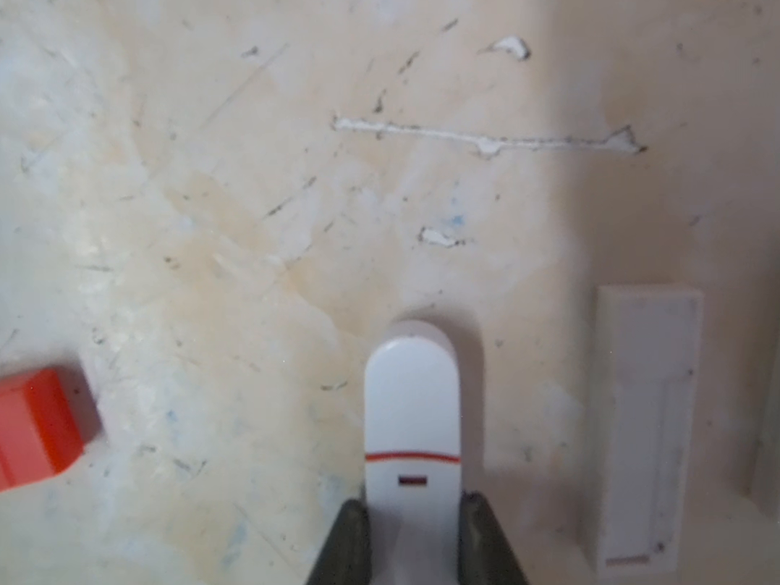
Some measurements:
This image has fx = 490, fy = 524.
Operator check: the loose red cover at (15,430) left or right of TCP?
left
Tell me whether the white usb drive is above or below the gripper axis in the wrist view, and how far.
2.4 cm up
